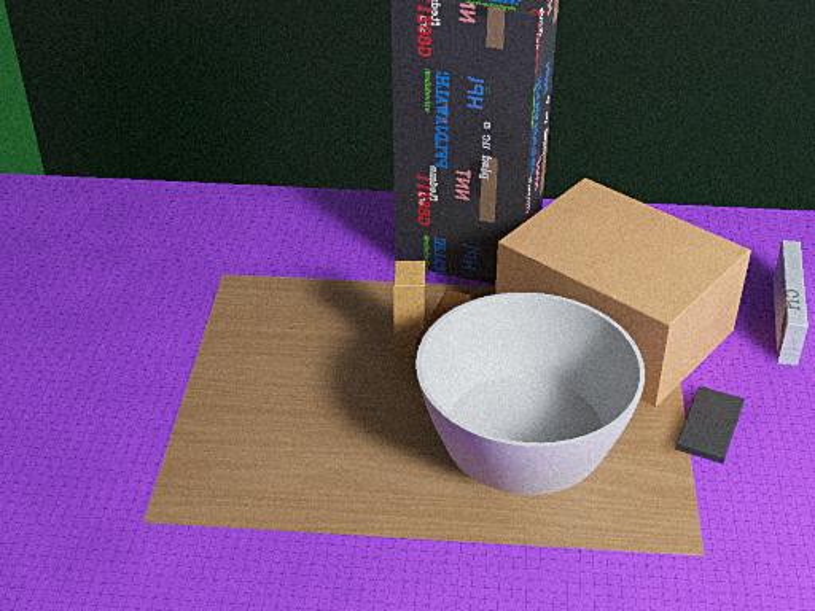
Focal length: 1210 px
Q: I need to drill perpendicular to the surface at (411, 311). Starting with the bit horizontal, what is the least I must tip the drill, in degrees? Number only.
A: 0
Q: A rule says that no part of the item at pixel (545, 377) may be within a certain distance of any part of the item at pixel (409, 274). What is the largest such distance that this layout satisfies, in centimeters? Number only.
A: 3.2
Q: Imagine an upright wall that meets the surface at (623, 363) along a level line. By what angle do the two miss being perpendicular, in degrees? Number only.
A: 76
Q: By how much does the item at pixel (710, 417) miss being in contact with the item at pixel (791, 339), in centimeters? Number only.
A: 5.5
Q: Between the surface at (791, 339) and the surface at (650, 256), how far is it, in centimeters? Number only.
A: 11.9
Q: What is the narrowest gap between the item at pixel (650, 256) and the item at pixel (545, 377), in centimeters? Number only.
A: 0.6
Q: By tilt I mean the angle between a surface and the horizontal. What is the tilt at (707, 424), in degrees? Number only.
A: 0
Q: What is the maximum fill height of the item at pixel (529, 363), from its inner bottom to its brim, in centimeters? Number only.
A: 6.1
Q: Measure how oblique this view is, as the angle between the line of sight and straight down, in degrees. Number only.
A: 50
